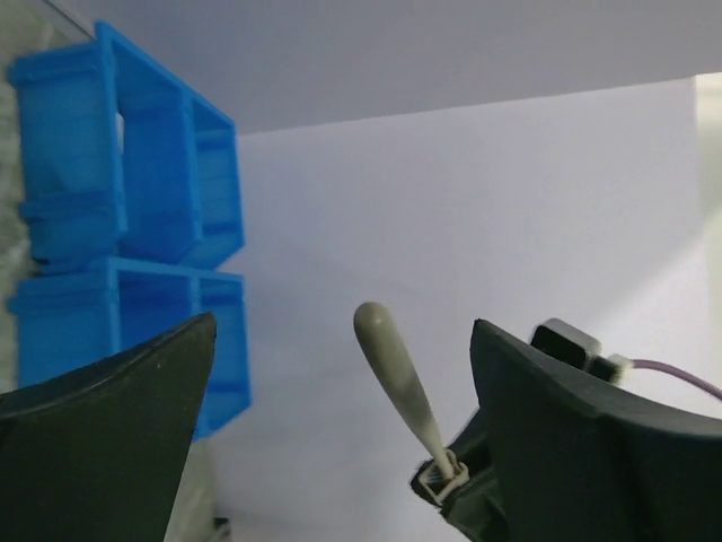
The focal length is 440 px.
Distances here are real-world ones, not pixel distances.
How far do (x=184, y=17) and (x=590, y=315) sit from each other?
0.758 m

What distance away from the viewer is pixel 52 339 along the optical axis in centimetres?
40.9

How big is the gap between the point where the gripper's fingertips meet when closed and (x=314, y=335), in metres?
0.664

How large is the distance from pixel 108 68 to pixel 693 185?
876 millimetres

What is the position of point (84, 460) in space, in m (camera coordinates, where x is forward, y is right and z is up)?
(0.079, -0.050, -0.034)

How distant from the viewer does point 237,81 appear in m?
0.694

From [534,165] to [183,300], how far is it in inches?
24.45

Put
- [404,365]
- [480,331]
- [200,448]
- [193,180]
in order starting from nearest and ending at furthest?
[404,365] < [480,331] < [193,180] < [200,448]

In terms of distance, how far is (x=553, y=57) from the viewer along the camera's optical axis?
0.673 meters

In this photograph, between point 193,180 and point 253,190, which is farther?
point 253,190

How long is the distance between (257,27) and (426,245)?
43.1cm

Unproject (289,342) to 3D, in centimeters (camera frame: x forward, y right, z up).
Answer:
(80.6, -12.8, -12.5)

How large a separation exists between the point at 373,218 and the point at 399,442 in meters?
0.398

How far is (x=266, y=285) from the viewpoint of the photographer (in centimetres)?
82.1

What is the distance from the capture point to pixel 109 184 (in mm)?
418

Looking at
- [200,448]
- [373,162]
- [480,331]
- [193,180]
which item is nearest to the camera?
[480,331]

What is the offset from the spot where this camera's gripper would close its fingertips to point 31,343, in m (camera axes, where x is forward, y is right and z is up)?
(0.264, -0.306, -0.049)

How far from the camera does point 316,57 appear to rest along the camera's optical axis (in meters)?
0.646

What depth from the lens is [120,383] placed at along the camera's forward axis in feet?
0.296

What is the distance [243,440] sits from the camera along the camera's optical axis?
802 millimetres

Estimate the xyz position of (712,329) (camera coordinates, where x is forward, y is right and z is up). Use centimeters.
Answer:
(72.6, 58.7, -9.2)

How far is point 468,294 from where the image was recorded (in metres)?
0.776

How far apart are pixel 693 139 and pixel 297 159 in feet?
2.290

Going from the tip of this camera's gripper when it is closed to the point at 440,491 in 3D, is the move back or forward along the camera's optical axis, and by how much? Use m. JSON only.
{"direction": "forward", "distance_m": 0.079}

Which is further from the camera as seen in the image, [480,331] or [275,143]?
[275,143]

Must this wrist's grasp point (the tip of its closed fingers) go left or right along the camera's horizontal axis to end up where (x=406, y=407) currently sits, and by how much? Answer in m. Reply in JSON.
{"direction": "right", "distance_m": 0.019}

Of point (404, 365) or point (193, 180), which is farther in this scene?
point (193, 180)
